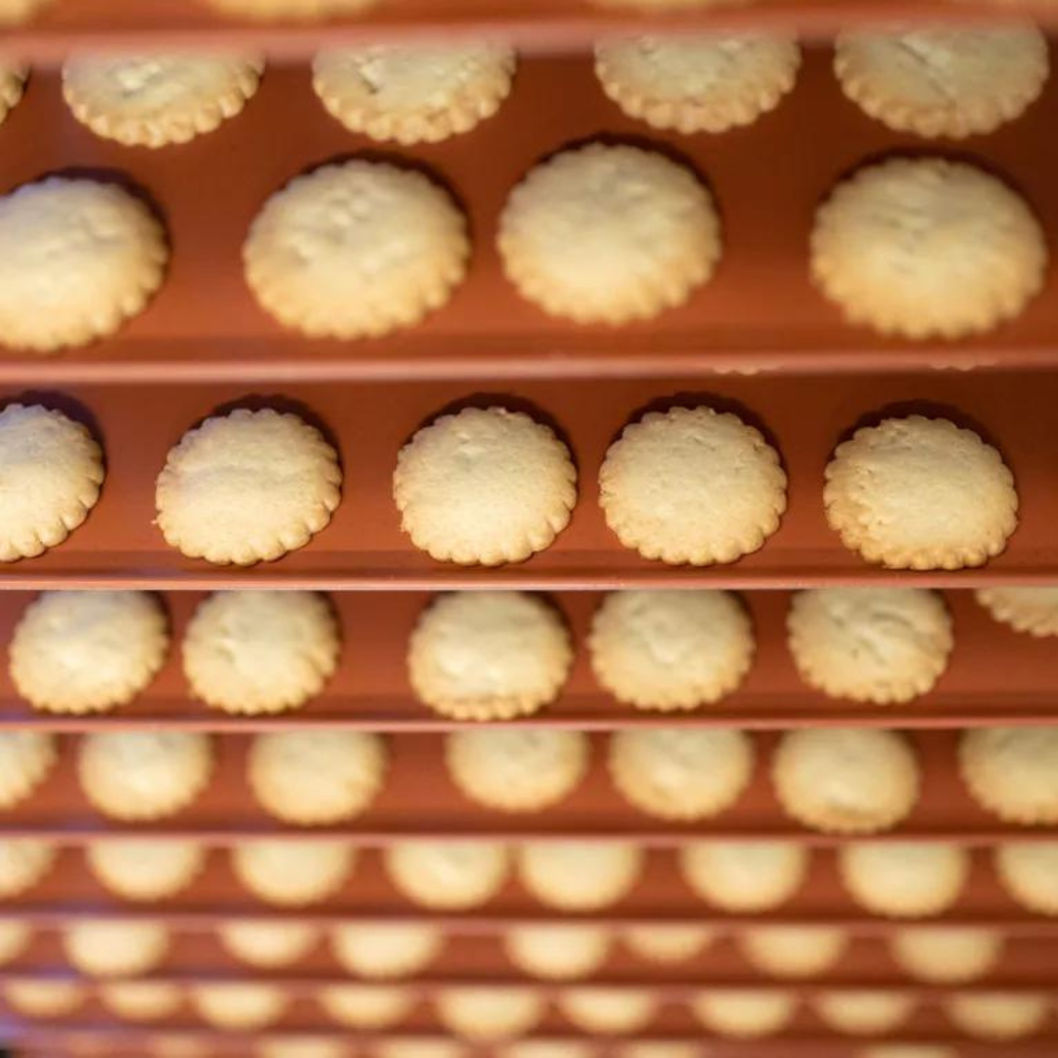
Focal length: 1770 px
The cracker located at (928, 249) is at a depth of 20 inches.
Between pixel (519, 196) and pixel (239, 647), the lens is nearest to pixel (519, 196).
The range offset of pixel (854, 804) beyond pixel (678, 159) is 5 inches.
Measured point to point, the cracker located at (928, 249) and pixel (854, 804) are 9 inches apart.
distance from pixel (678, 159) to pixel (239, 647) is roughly 9 inches
